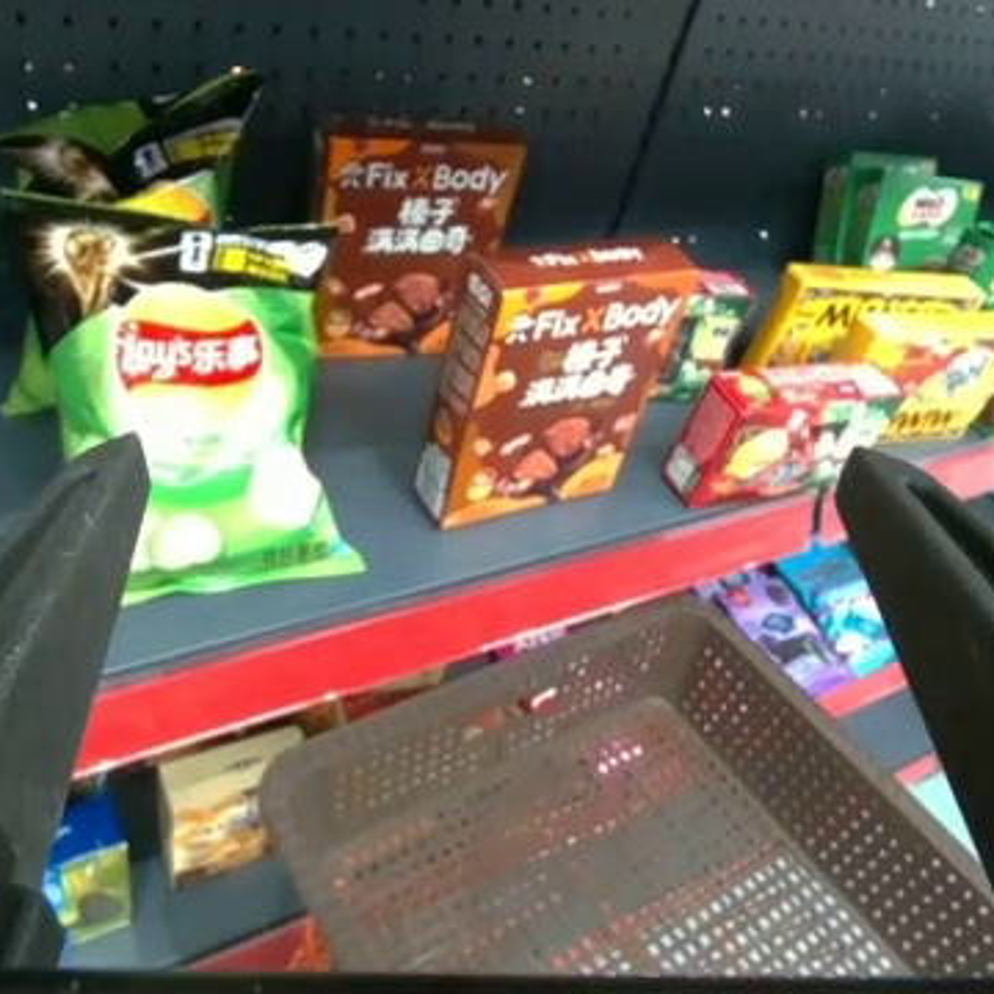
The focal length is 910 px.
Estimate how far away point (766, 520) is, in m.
0.669
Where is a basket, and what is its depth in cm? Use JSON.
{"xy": [630, 802], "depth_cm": 62.5}
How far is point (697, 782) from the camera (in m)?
0.645
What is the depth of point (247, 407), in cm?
48.0
